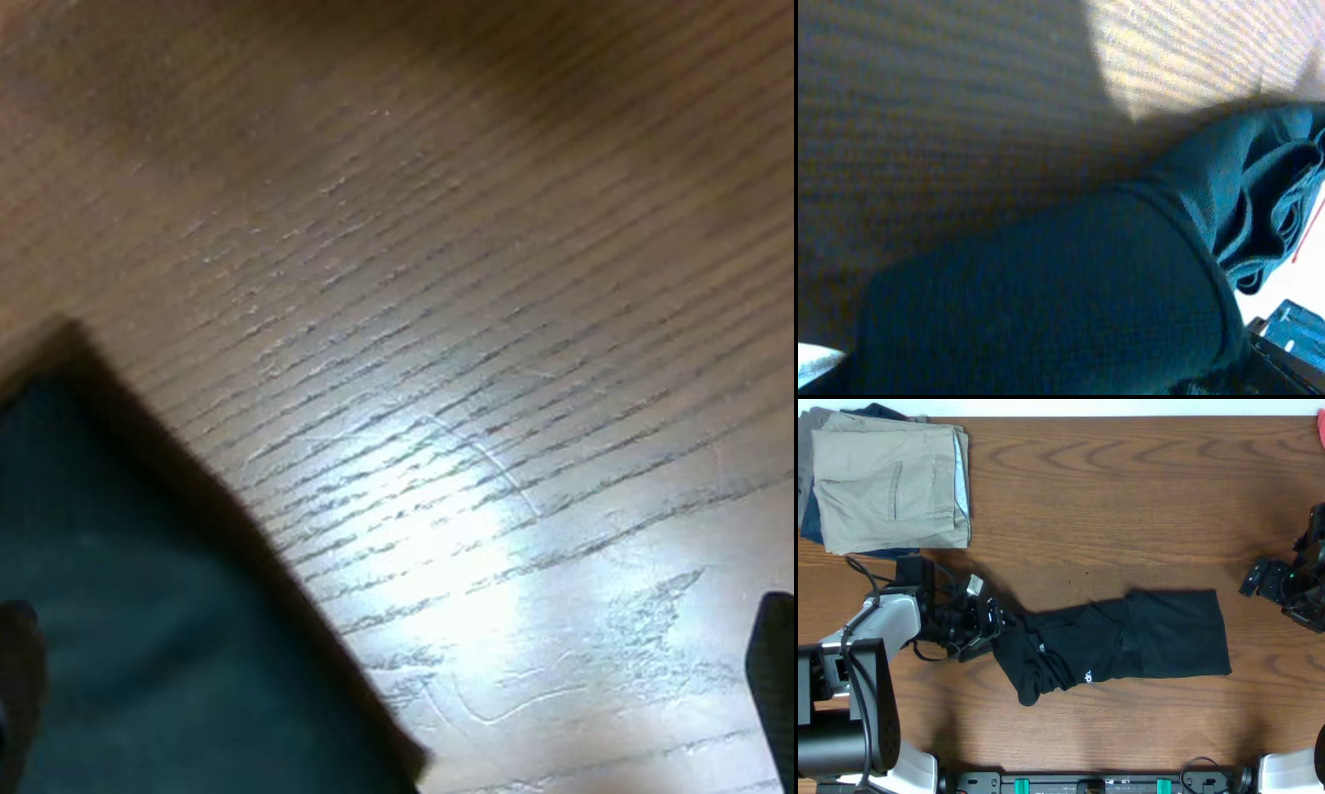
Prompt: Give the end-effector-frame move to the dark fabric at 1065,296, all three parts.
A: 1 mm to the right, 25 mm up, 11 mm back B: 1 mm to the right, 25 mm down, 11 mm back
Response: A

